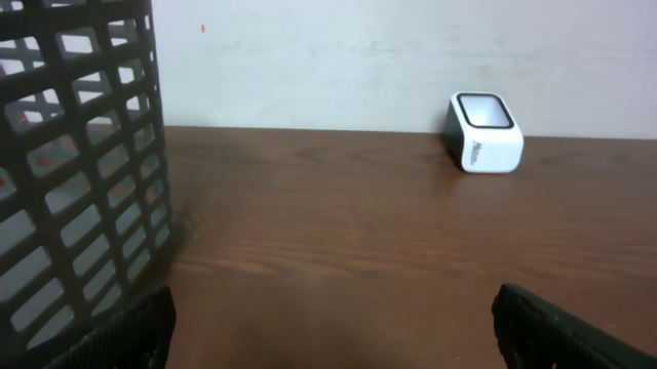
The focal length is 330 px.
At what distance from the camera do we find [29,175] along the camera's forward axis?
0.15m

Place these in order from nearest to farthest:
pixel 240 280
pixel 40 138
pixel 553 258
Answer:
pixel 40 138
pixel 240 280
pixel 553 258

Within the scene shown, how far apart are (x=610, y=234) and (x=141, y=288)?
0.50m

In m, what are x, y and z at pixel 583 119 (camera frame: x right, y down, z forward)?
(0.468, -0.122, 0.611)

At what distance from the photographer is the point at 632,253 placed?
0.36 meters

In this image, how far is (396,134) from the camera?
2.004 feet

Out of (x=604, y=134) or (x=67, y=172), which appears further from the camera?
(x=604, y=134)

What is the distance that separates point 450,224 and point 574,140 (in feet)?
1.31

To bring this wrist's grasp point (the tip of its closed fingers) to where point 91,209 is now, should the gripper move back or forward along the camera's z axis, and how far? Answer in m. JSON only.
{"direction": "forward", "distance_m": 0.099}

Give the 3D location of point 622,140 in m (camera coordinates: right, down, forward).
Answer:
(0.545, -0.083, 0.617)

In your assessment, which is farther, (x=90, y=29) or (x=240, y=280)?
(x=240, y=280)

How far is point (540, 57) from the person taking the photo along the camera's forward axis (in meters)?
0.56

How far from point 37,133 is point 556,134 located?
0.74m

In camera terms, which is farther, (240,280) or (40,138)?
(240,280)

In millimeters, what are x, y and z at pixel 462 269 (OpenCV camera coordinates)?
(132, 84, 334)

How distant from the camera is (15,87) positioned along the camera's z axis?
0.14 meters

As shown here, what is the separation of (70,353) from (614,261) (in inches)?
17.81

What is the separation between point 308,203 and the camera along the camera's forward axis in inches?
16.61

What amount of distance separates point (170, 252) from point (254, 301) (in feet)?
0.38

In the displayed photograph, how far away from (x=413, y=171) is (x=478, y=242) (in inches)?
6.29

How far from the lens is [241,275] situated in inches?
12.61

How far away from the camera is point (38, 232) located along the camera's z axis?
0.16 meters

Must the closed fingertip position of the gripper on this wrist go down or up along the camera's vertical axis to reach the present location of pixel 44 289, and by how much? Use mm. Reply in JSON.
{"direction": "down", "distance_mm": 21}

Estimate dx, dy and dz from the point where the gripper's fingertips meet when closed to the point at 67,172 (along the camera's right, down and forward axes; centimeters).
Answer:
(-13.7, -4.0, 7.7)

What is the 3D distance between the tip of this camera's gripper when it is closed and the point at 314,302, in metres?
0.21

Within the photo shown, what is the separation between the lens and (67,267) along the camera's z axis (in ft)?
0.60

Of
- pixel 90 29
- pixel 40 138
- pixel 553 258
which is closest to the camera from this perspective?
pixel 40 138
